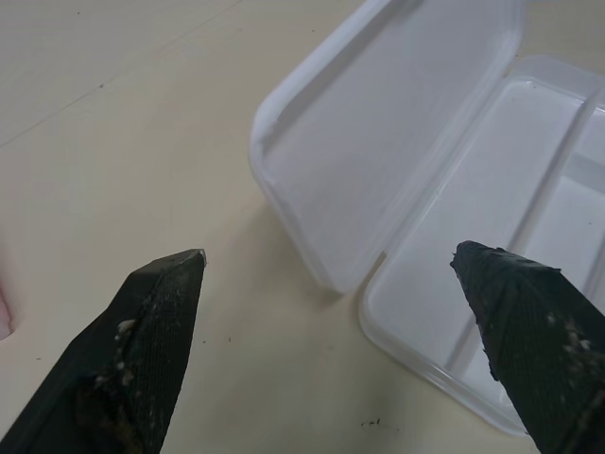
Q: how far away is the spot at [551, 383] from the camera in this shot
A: 2.6 in
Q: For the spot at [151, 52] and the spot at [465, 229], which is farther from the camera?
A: The spot at [151, 52]
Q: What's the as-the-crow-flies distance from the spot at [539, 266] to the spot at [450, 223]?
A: 3.9 in
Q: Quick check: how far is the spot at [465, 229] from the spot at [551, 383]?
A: 4.5 in
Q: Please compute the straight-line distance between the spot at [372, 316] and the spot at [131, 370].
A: 4.5 in
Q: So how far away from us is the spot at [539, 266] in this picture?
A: 3.0 in
